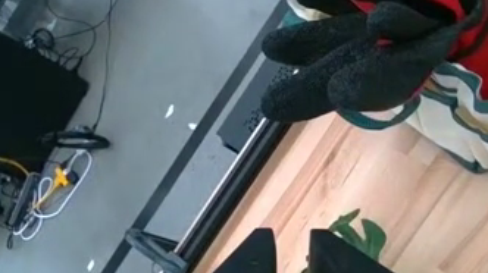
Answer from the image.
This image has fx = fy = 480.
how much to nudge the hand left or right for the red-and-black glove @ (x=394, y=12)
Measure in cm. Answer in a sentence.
To be in line with the red-and-black glove @ (x=394, y=12), the fingertips should slide 6.9cm to the right.
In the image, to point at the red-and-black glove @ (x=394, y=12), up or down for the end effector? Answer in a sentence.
To point right at the red-and-black glove @ (x=394, y=12), the image-frame shift for the gripper is up.
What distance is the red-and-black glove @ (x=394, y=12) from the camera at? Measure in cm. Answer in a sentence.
The distance from the camera to the red-and-black glove @ (x=394, y=12) is 26.5cm.
